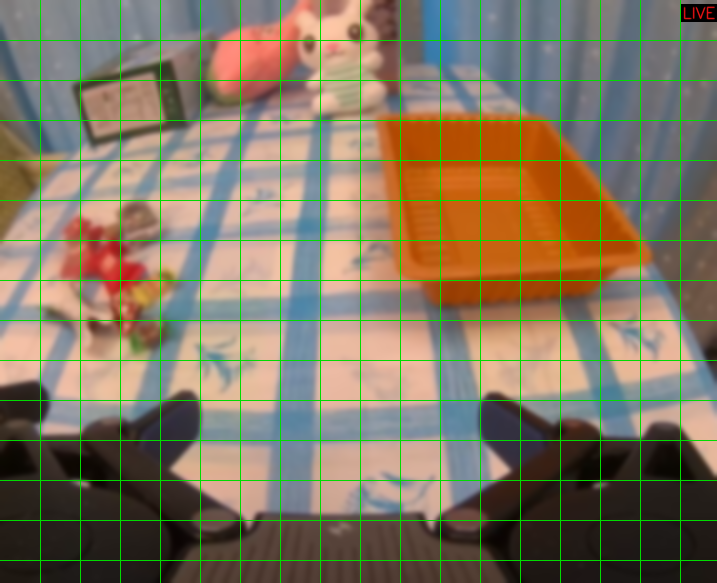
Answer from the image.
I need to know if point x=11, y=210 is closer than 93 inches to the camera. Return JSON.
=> {"estimate": true}
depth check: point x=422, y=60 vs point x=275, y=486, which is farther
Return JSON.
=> {"estimate": "point x=422, y=60"}
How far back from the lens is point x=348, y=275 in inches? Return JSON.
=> {"estimate_in": 15.5}
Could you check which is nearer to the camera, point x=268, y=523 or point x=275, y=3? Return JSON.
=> {"estimate": "point x=268, y=523"}
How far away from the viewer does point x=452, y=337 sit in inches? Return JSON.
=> {"estimate_in": 13.3}
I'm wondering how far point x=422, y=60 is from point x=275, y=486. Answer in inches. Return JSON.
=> {"estimate_in": 34.7}
